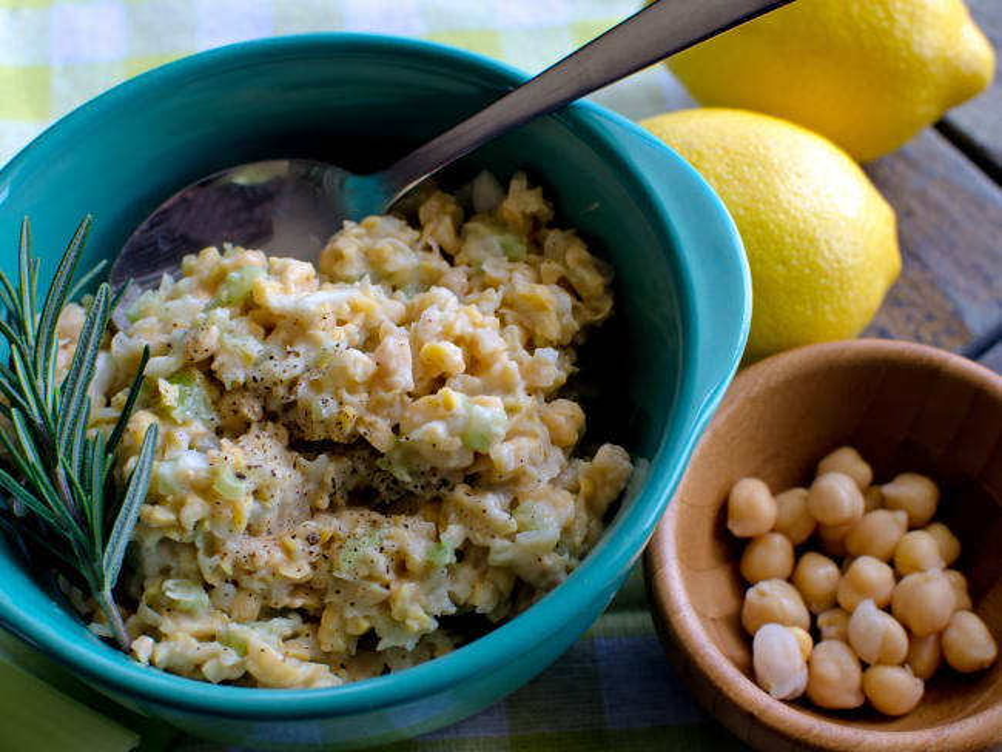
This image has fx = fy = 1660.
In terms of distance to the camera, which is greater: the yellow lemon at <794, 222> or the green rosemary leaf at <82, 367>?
The more distant is the yellow lemon.

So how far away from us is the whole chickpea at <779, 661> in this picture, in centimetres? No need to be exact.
I'd say 31 cm.

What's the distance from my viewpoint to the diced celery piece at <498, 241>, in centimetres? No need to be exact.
Close to 31 cm.

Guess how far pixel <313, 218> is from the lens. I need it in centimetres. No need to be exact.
Approximately 33 cm.

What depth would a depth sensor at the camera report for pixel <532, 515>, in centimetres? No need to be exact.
Around 28 cm.

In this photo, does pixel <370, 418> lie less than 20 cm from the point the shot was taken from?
no

